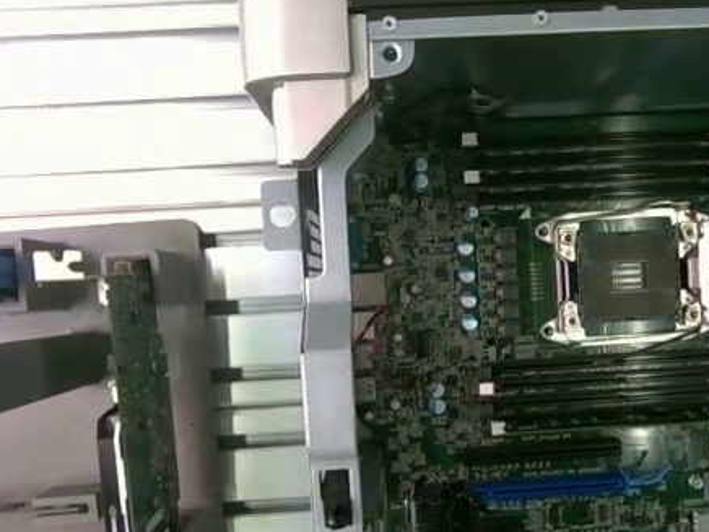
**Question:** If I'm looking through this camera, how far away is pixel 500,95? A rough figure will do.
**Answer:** roughly 30cm

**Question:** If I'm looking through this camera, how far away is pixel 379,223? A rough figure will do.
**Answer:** roughly 36cm

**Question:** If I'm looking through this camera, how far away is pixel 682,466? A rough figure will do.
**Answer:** roughly 34cm

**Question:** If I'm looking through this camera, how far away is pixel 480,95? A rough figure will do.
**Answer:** roughly 30cm

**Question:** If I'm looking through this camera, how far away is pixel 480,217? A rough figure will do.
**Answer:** roughly 36cm

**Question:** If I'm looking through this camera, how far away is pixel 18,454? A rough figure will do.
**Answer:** roughly 38cm

